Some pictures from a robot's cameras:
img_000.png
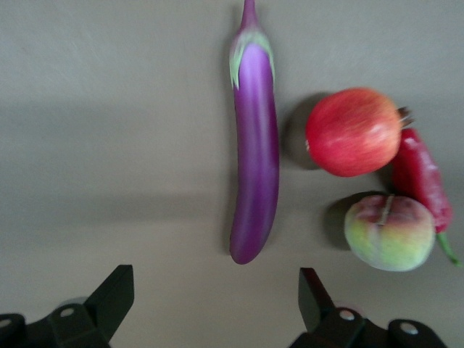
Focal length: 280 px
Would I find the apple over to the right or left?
Right.
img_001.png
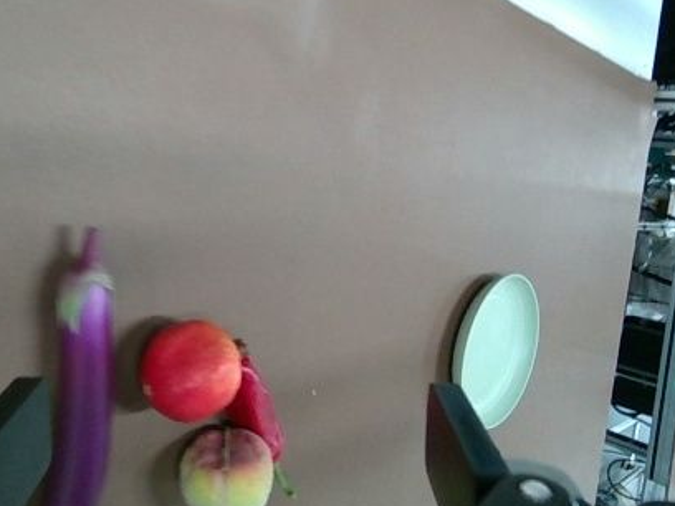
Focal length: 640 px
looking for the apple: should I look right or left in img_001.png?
Left.
